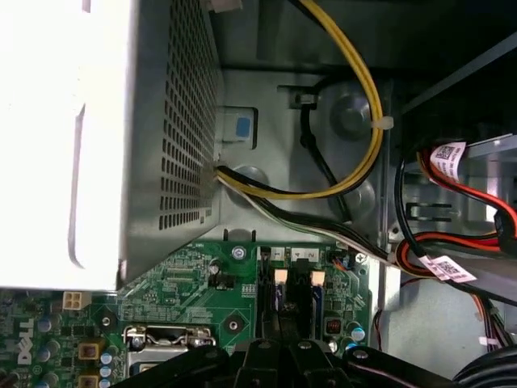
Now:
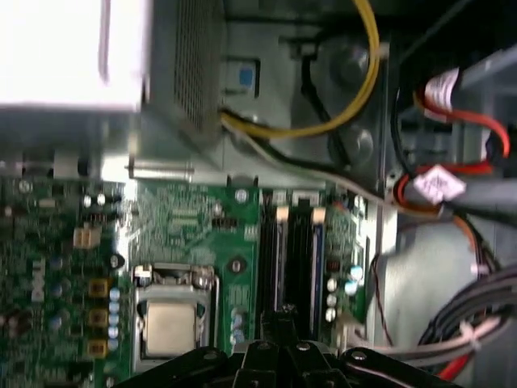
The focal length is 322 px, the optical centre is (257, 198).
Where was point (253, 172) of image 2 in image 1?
[250, 226]
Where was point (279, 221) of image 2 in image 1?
[277, 283]
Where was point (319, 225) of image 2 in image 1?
[318, 287]
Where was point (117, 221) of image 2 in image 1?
hidden
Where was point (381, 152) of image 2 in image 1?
[383, 204]
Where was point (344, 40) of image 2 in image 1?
[344, 88]
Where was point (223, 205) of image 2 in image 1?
[220, 263]
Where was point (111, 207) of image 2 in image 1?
hidden
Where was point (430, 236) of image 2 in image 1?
[434, 289]
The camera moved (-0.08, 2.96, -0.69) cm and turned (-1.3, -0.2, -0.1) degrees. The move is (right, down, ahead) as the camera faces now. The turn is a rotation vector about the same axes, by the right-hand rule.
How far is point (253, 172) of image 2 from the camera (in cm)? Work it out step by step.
Same point in image 1: (250, 226)
Lens distortion: small
Corrected for the turn = (250, 226) rotated by (1.3, 0.2, 0.1) degrees = (251, 219)
Disparity in y = 219 − 172 = 47 px
Pixels from centre = 219 − 198 = 21 px
Depth = (focal length × move down − pixels from centre × move ahead) / disparity = (322 × 2.96 − 21 × (-0.69)) / 47 = (953.12 − (-14.49)) / 47 = 967.61 / 47 = 20.6 cm
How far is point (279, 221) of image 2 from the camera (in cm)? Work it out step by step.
Same point in image 1: (277, 283)
Lens distortion: small
Corrected for the turn = (277, 283) rotated by (1.3, 0.2, 0.1) degrees = (278, 275)
Disparity in y = 275 − 221 = 54 px
Pixels from centre = 275 − 198 = 77 px
Depth = (focal length × move down − pixels from centre × move ahead) / disparity = (322 × 2.96 − 77 × (-0.69)) / 54 = (953.12 − (-53.13)) / 54 = 1006.25 / 54 = 18.6 cm
